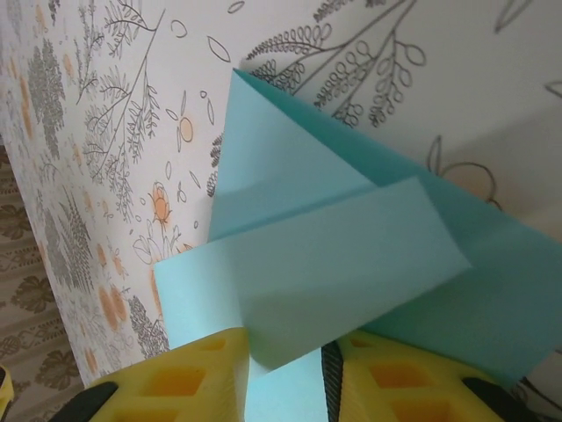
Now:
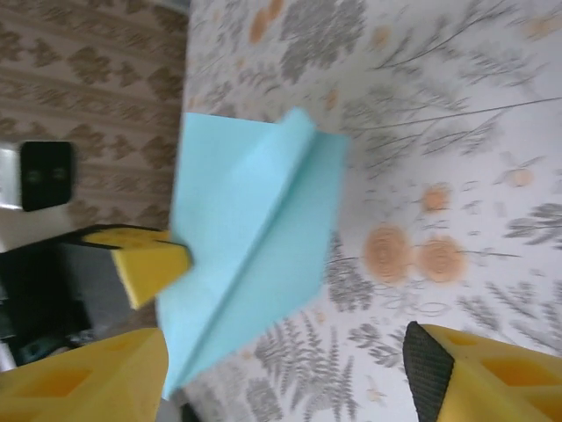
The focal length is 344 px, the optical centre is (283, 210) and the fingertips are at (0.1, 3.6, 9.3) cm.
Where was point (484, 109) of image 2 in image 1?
[137, 75]
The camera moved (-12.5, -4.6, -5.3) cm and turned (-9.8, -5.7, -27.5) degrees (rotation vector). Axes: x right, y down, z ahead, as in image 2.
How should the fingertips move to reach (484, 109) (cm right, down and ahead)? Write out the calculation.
Same point in image 1: (137, 75)
Lens distortion: small
Corrected for the turn = (137, 75) rotated by (9.8, 5.7, 27.5) degrees = (260, -42)
Shift in x = 260 - 484 = -224 px
Pixels from centre = 260 - 283 = -23 px
Depth = (focal length * move right - pixels from centre * move ahead) / shift = (344 * (-12.5) - (-23) * (-5.3)) / (-224) = (-4300 - 121.9) / (-224) = -4421.9 / (-224) = 19.7 cm
Right of the camera = (x - centre x) * depth / focal length = (484 - 283) * 19.7 / 344 = 11.5 cm
Down from the camera = (y - centre y) * depth / focal length = (109 - 210) * 19.7 / 344 = -5.8 cm
Offset = (right, down, depth) - fingertips = (11.5, -5.8, 19.7) - (0.1, 3.6, 9.3) = (11.4, -9.4, 10.4) cm
Between the fingers? no
